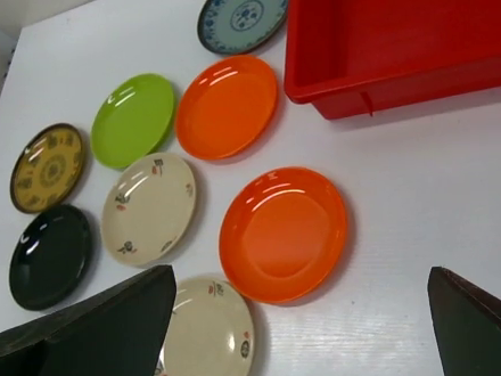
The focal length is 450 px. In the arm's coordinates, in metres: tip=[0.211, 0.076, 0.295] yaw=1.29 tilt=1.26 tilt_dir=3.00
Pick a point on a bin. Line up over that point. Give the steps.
Bin: at (490, 18)
Where the gripper would land: (442, 346)
Error right in the picture ≈ 0.082 m
Error up in the picture ≈ 0.332 m
Picture right, in the arm's axes = (cos(yaw), sin(yaw)) = (cos(1.29), sin(1.29)) = (0.277, 0.961)
Picture up, in the arm's axes = (-sin(yaw), cos(yaw)) = (-0.961, 0.277)
Move = error right · picture right + error up · picture up = 0.082 · (0.277, 0.961) + 0.332 · (-0.961, 0.277) = (-0.296, 0.171) m
Target = tip + move = (0.211, 0.076) + (-0.296, 0.171) = (-0.085, 0.247) m
Length of the move = √((-0.296)² + 0.171²) = 0.342 m
Lined up already (within 0.02 m)? 0.342 ≥ 0.02, so no
